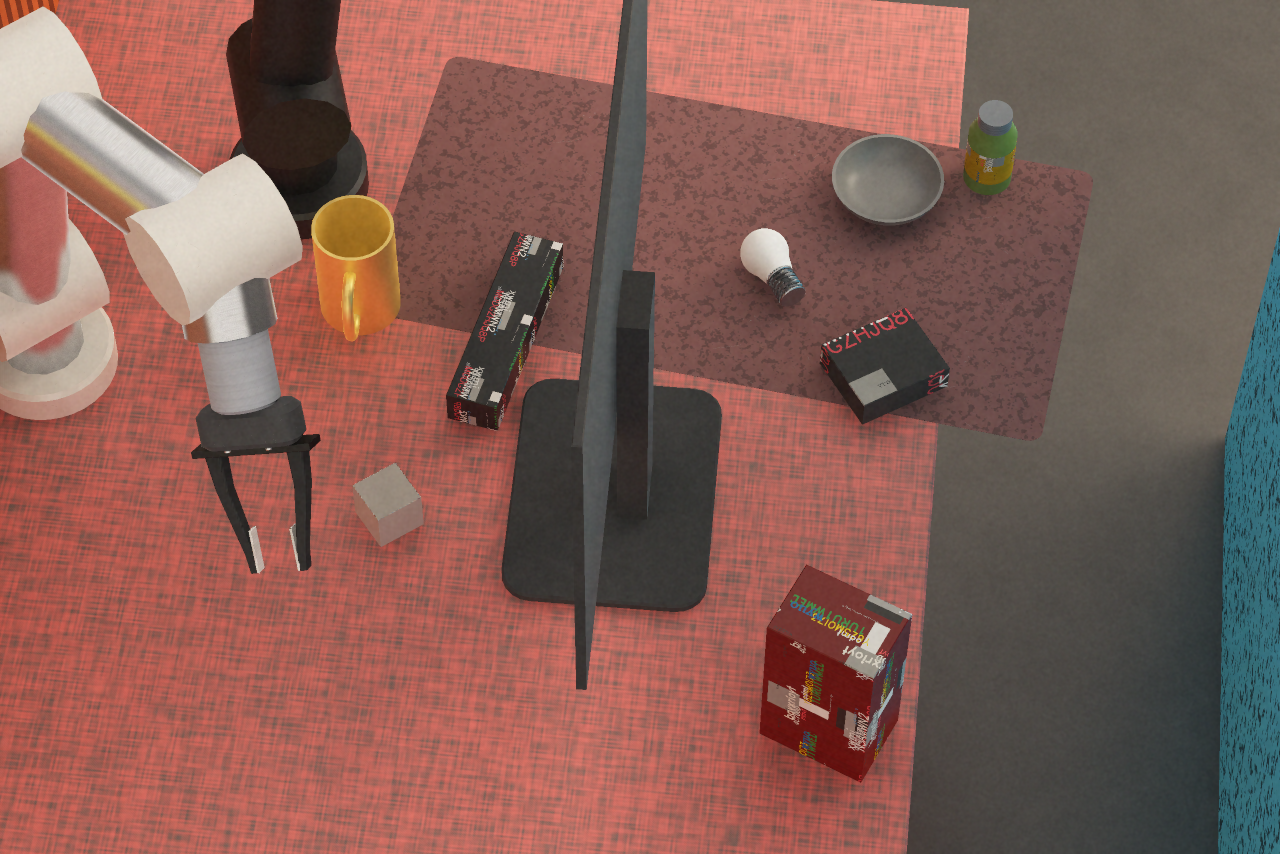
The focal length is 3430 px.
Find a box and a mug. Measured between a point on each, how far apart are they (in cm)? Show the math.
Box: pixel (505, 331), depth ≈ 292.8 cm
Mug: pixel (356, 265), depth ≈ 288.6 cm
Gap in the image plane ≈ 13.5 cm
Depth gap = 292.8 − 288.6 = 4.2 cm
Straight-line distance = √(gap in the image plane² + depth gap²) = √(13.5² + 4.2²) = 14.1 cm
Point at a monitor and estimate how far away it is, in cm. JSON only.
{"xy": [650, 438], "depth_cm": 280.4}
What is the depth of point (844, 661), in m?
2.596
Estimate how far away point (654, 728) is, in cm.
275.3
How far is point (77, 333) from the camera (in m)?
2.898
